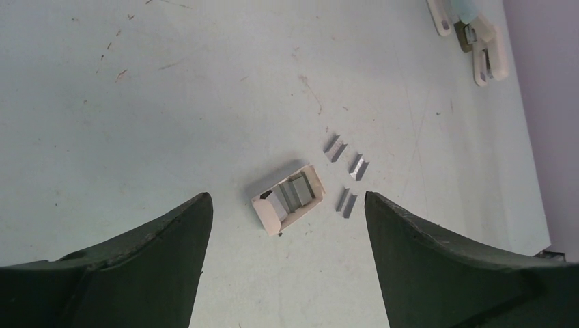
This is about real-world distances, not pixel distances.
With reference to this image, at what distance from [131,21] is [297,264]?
0.712 feet

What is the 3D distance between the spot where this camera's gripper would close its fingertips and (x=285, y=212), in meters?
0.085

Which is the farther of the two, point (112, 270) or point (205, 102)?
point (205, 102)

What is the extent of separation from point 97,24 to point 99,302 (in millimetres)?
189

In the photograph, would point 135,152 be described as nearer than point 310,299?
Yes

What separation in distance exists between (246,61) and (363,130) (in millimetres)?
144

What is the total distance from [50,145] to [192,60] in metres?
0.106

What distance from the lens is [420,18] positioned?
42.6 centimetres

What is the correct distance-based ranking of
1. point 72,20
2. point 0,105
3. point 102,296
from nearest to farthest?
point 102,296 < point 0,105 < point 72,20

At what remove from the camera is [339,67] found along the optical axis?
12.12 inches

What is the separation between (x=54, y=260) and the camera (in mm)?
156

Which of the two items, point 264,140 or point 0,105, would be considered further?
point 264,140

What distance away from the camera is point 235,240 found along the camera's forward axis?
0.708ft

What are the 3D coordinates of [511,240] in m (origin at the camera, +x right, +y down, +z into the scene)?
(0.372, 0.127, 0.491)

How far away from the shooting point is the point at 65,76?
0.170m

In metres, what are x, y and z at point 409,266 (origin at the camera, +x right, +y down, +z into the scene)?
(0.038, 0.033, 0.094)

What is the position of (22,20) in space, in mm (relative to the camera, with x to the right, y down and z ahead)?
(-150, -81, 163)

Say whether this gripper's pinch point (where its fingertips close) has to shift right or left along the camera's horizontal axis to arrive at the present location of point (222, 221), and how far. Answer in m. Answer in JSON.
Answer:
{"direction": "left", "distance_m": 0.048}

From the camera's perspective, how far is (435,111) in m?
0.409

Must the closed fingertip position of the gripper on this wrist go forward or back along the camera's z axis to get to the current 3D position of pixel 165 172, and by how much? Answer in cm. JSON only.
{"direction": "forward", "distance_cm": 4.5}

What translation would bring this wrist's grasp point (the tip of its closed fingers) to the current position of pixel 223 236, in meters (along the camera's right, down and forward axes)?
(-0.047, 0.034, 0.061)

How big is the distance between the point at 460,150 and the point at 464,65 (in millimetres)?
158

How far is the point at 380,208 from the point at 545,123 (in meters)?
0.733

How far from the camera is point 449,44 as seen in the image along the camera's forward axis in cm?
46.8

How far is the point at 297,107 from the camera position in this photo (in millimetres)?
267

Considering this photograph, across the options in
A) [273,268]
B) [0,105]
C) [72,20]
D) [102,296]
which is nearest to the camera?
[102,296]

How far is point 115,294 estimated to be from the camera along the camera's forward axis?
68 mm
